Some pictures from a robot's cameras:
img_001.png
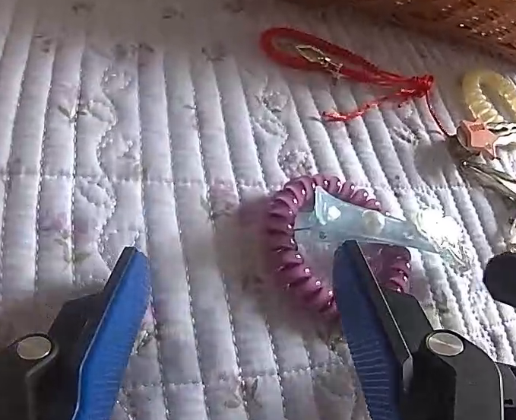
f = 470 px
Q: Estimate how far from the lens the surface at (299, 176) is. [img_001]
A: 17.1cm
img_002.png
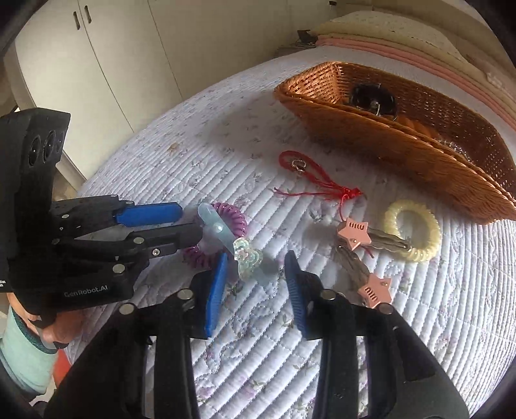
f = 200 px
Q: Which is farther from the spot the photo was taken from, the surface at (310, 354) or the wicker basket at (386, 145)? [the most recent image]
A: The wicker basket at (386, 145)
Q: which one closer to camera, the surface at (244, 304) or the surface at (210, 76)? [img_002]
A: The surface at (244, 304)
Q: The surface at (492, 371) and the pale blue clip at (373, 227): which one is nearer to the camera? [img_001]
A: The surface at (492, 371)
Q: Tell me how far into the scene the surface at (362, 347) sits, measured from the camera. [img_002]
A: 8.6cm
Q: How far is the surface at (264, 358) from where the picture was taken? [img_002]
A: 9.5cm
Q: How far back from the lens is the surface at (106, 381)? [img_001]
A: 8.4cm
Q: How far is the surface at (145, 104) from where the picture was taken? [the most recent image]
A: 83.6cm
